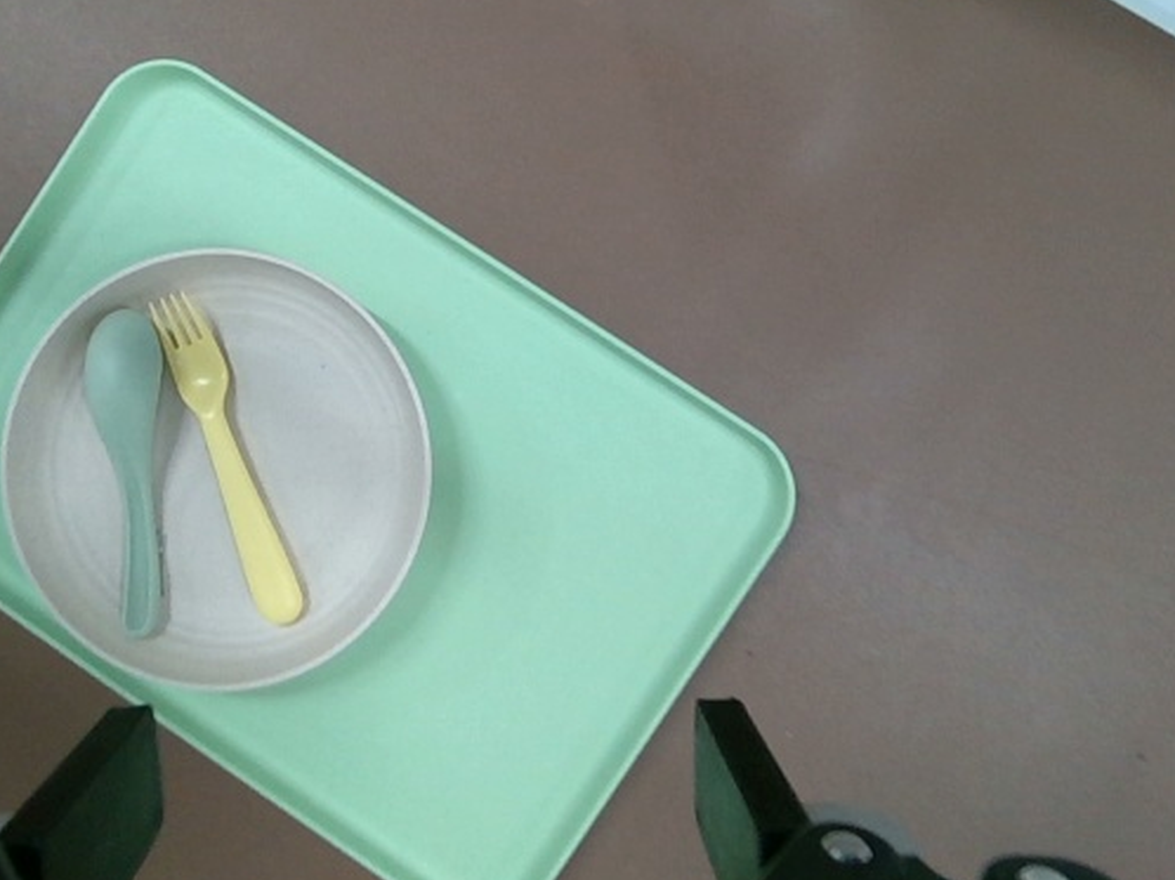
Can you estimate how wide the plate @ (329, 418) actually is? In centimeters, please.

My estimate is 19.6 cm.

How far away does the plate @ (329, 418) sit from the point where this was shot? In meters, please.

0.429 m or so.

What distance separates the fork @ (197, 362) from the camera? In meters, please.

Maybe 0.423 m.

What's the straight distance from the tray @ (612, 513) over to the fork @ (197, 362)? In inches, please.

I get 8.1 in.

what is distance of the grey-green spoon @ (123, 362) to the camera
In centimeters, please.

41.0 cm from the camera.

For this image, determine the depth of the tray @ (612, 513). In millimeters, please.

It's roughly 424 mm from the lens.

